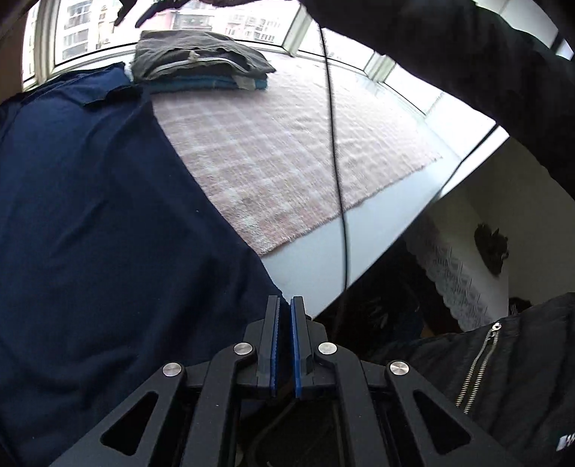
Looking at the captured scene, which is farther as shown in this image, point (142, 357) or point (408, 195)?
point (408, 195)

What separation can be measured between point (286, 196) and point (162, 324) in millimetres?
177

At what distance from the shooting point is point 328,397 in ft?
0.197

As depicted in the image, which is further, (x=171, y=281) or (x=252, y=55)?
(x=252, y=55)

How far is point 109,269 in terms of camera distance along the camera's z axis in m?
0.130

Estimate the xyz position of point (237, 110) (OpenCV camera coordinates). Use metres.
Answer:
(-0.077, -0.191, 0.315)

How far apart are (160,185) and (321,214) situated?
0.169 m

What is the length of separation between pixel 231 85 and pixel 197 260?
34.7cm

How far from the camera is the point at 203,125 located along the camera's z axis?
0.877ft

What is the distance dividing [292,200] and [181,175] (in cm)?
11.9

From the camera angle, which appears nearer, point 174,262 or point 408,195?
point 174,262

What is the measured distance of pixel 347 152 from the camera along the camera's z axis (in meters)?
0.358

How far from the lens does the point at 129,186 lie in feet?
0.576

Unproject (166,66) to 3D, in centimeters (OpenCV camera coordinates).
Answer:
(-18.7, -26.3, 25.2)

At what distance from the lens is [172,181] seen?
0.651 ft

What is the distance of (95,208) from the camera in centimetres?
15.0

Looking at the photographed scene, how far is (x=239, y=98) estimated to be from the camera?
1.122ft

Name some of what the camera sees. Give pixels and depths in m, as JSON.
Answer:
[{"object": "navy garment", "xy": [102, 232], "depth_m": 0.144}]
